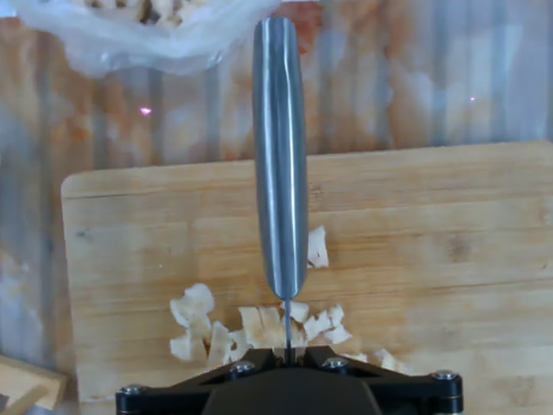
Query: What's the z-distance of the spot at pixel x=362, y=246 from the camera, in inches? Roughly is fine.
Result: 14
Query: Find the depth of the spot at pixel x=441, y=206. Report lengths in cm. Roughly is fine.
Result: 36
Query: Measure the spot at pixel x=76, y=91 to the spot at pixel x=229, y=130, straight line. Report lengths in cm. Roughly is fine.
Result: 11
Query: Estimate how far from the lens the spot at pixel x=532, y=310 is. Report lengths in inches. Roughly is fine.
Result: 14
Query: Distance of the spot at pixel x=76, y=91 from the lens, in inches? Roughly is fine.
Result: 15
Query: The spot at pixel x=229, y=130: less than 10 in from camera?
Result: Nope
